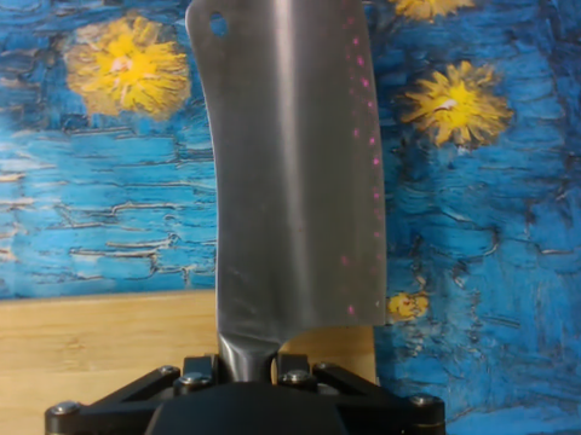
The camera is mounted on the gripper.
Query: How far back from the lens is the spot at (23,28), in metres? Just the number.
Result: 0.299
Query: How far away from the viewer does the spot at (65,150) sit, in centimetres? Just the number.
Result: 30.1
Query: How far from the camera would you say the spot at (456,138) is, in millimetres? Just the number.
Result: 323
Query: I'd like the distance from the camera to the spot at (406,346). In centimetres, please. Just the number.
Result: 32.2
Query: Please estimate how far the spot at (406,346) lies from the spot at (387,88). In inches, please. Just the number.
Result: 5.9
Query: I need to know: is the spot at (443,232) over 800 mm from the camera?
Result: No.
